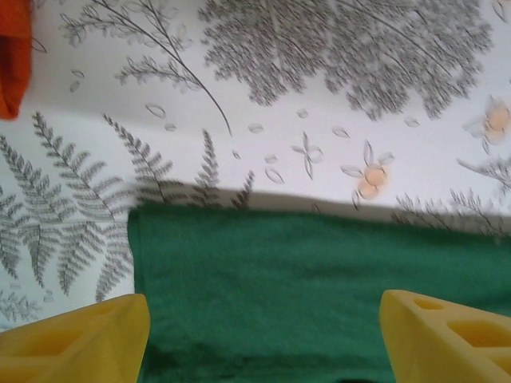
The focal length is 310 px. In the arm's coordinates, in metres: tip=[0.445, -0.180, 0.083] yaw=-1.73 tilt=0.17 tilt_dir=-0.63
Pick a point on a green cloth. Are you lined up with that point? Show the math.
Green cloth: at (263, 297)
Going straight down, the gripper lands at: (253, 224)
Offset right in the image ≈ 0.004 m
Offset up in the image ≈ -0.044 m
Image right, in the arm's axes = (cos(yaw), sin(yaw)) = (cos(-1.73), sin(-1.73)) = (-0.159, -0.987)
Image up, in the arm's axes = (-sin(yaw), cos(yaw)) = (0.987, -0.159)
Move = offset right * image right + offset up * image up = 0.004 * (-0.159, -0.987) + (-0.044) * (0.987, -0.159) = (-0.044, 0.003) m
New position = tip + move = (0.445, -0.180) + (-0.044, 0.003) = (0.401, -0.177) m
Distance to move = sqrt((-0.044)^2 + 0.003^2) = 0.044 m
Lined up (within 0.02 m)? 0.044 >= 0.02, so no
